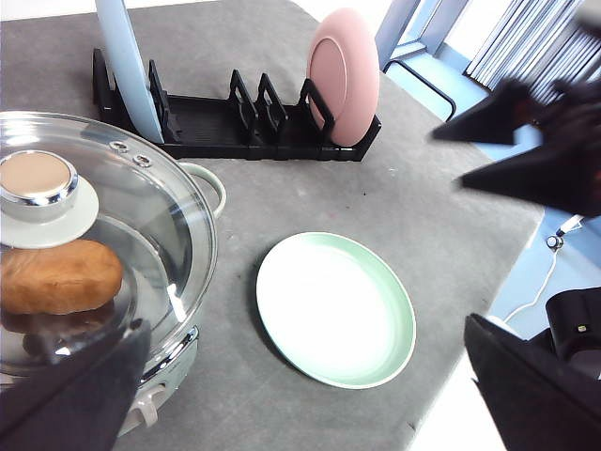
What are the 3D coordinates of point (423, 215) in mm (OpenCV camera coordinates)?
(187, -16, 717)

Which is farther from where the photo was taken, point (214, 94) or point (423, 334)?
point (214, 94)

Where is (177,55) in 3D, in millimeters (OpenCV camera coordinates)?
(-238, -297, 753)

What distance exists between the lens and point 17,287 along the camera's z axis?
320mm

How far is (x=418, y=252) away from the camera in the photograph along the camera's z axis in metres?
0.65

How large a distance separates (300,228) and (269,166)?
0.400 ft

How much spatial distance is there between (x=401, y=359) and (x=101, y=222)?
0.36m

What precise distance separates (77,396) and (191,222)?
287 millimetres

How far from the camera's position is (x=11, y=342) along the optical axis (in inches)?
13.56

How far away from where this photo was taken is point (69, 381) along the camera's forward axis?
3.40 inches

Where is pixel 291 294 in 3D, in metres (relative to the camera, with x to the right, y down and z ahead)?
(-0.026, 0.084, 0.516)

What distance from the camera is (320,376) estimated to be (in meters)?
0.45

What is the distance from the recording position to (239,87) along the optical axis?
642 millimetres

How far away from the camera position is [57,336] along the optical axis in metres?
0.36

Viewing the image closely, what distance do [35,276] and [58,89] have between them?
0.38m

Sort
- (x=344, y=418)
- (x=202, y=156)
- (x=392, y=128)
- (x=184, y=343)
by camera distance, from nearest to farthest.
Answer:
(x=184, y=343)
(x=344, y=418)
(x=202, y=156)
(x=392, y=128)

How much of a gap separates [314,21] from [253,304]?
83.7 centimetres

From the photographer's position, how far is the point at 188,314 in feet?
1.00

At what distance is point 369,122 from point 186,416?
44.7 centimetres

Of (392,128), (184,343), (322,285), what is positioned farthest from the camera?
(392,128)

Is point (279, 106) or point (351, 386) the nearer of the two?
point (351, 386)

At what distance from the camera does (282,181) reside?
2.105ft

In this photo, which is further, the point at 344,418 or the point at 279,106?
the point at 279,106
